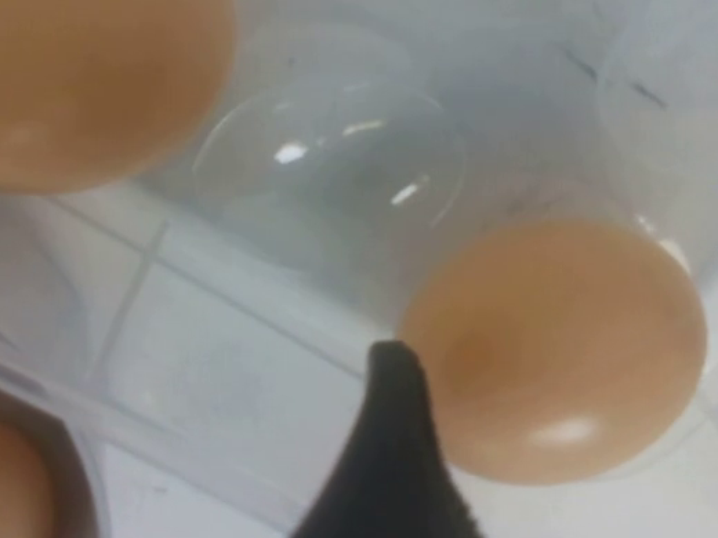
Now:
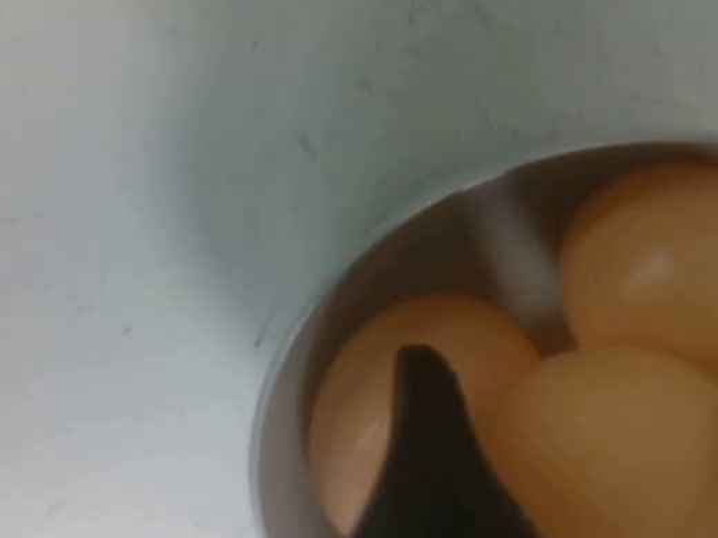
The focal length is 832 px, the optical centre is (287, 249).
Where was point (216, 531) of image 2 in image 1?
out of view
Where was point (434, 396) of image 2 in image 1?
on the gripper
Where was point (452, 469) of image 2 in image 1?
on the gripper
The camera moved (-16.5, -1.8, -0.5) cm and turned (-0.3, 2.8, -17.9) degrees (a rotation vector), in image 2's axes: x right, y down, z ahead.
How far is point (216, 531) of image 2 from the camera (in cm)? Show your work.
In image 1: out of view, so can't triangulate
Estimated depth ~ 20.9 cm
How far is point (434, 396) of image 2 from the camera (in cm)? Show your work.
In image 1: it moves with the camera, so can't triangulate
Estimated depth ~ 9.7 cm
